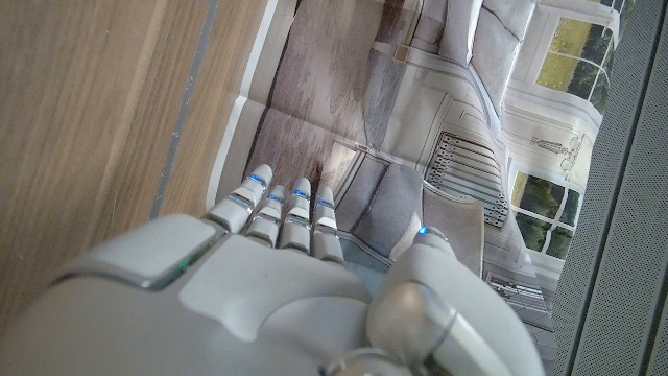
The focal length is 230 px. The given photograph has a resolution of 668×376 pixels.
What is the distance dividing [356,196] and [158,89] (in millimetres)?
331

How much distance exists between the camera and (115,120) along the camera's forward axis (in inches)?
7.47

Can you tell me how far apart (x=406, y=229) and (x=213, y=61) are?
422 millimetres

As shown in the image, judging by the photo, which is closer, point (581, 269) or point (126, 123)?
point (126, 123)

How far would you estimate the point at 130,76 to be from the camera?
0.632ft

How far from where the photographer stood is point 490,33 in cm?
52.7

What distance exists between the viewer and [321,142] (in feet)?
1.499

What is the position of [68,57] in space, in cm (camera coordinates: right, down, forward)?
(-16.1, -7.7, 14.3)

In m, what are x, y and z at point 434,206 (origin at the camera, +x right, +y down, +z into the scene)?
(0.225, 0.025, 0.495)

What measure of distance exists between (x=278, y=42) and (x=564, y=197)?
2.474 ft

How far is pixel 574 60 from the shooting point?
55.0 cm

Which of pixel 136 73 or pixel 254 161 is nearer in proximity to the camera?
pixel 136 73

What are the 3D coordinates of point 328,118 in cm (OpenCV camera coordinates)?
(-0.3, -14.2, 47.2)

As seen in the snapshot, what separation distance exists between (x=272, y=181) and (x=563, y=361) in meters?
1.506

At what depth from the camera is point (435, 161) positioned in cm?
48.3

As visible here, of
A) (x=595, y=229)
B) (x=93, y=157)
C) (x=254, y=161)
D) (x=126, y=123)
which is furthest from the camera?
(x=595, y=229)

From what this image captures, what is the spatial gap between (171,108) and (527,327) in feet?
2.580

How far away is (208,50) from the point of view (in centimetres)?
29.5

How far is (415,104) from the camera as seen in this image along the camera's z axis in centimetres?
46.8

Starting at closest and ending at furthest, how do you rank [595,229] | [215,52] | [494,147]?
[215,52], [494,147], [595,229]

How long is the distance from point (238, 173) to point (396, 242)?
13.12 inches

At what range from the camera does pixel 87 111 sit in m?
0.164

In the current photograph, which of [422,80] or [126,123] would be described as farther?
[422,80]
